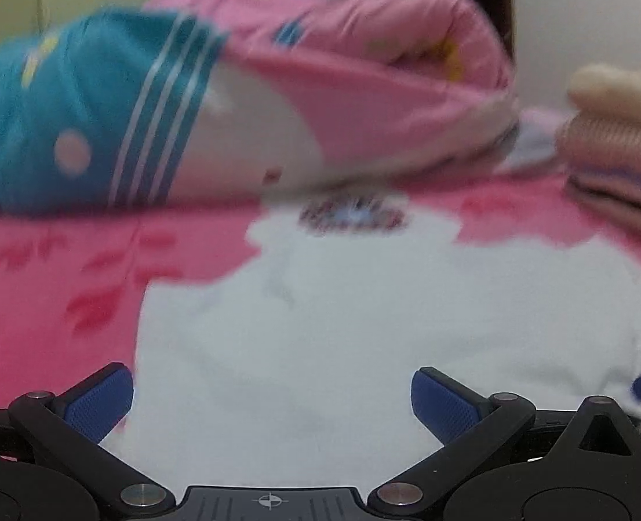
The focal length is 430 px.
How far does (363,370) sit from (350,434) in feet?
0.14

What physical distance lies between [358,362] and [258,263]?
0.13 metres

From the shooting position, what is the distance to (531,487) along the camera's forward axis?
0.06m

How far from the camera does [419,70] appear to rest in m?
0.66

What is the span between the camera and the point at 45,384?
8.83 inches

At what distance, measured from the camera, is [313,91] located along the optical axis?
48.4 cm

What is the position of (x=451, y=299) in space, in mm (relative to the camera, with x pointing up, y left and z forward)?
(-25, -88, 282)

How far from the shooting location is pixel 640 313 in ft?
0.84

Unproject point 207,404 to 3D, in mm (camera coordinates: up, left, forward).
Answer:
(-73, 56, 207)

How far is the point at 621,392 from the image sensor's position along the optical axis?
0.680 feet

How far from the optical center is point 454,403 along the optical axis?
11.1 centimetres

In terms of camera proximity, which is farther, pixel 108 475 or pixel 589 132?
pixel 589 132

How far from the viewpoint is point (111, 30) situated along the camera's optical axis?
44.2 cm

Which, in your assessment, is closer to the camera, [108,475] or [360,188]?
[108,475]

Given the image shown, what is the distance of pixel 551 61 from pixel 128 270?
1913mm

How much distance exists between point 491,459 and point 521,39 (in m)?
2.19

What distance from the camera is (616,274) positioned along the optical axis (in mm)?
303

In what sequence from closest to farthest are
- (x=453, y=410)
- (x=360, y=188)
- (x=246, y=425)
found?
1. (x=453, y=410)
2. (x=246, y=425)
3. (x=360, y=188)

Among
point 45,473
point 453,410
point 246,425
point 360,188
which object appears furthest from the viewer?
point 360,188

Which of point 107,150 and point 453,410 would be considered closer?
point 453,410

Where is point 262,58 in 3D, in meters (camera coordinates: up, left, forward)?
(0.231, 0.061, 0.458)

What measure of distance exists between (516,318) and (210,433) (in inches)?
7.82

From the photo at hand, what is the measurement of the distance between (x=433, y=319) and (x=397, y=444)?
0.323ft
